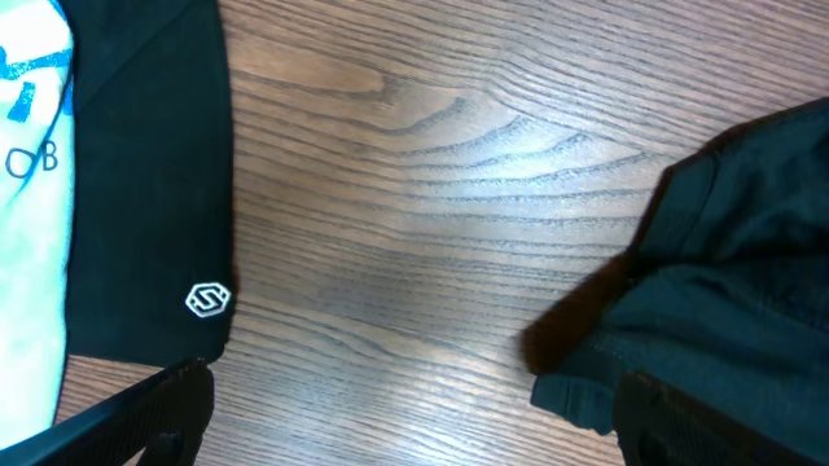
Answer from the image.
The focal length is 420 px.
**For someone facing the lens head-on, which arm, left or right, would have to reach across their body to touch the white logo?**
Left.

**With the picture turned half a revolution, where would the white logo lie relative to the gripper, left or right?**
Right.

